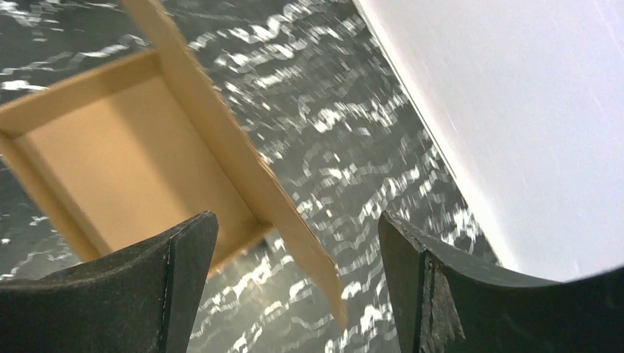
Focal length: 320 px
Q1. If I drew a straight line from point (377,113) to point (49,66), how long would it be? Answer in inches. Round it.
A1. Roughly 18 in.

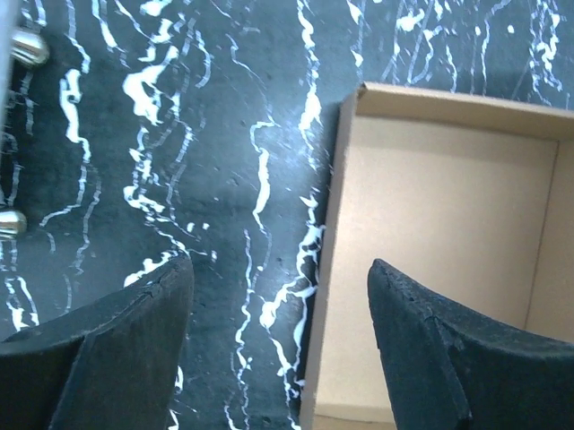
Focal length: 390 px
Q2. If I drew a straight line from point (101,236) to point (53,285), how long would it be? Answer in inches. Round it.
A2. Roughly 2 in.

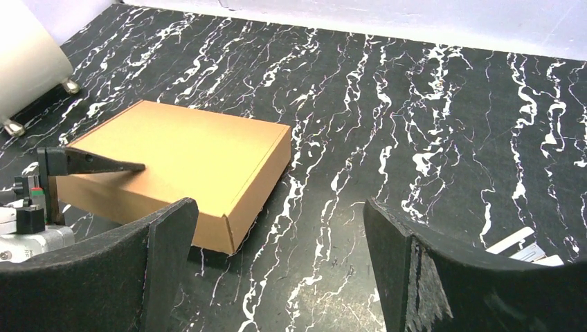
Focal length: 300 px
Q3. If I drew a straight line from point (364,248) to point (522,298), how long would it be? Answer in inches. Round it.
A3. Roughly 13 in.

